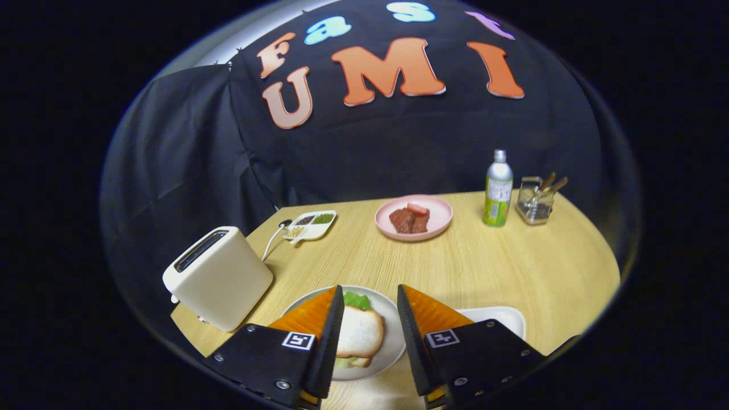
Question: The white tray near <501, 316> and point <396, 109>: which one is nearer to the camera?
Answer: white tray near <501, 316>

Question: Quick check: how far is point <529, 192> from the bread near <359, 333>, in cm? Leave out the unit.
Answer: 46.9

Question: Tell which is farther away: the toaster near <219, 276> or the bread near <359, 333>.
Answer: toaster

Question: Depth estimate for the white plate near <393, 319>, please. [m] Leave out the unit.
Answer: 0.221

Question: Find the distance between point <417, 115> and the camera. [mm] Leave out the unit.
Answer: 523

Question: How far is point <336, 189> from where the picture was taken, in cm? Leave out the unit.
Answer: 82.4

